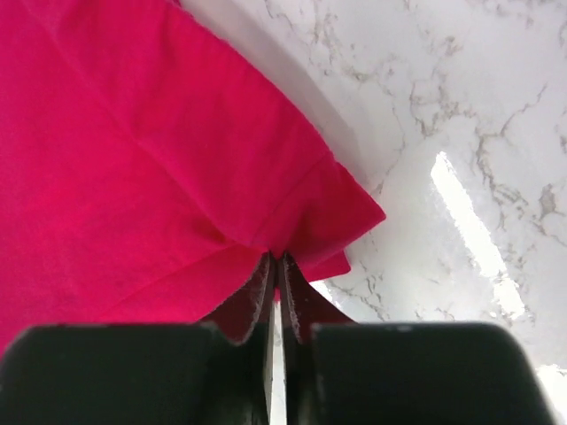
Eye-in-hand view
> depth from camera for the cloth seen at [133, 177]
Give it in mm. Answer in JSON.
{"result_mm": 175}
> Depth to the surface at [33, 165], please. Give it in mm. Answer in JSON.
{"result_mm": 188}
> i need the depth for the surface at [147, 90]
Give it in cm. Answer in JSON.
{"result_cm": 15.1}
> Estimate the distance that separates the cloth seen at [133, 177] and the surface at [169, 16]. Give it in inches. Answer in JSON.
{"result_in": 3.0}
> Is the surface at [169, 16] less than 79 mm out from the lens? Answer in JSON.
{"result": false}
